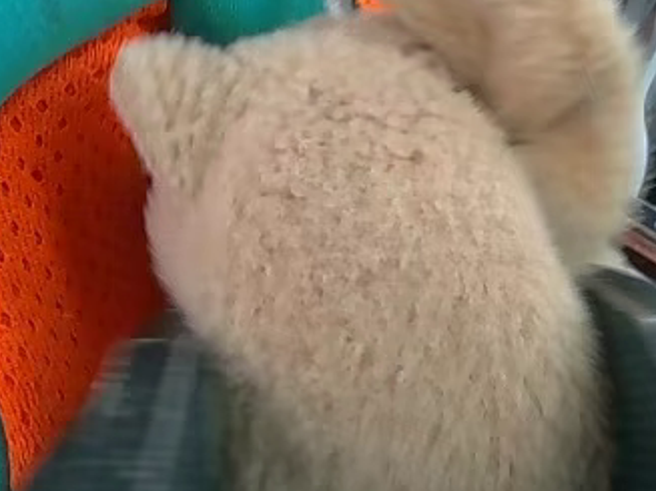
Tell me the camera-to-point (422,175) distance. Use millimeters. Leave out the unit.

82

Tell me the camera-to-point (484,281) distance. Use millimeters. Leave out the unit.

78

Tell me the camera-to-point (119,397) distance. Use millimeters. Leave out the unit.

73

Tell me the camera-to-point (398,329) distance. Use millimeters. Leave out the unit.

77

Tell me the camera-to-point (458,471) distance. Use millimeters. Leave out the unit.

75

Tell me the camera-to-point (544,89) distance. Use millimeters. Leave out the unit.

86

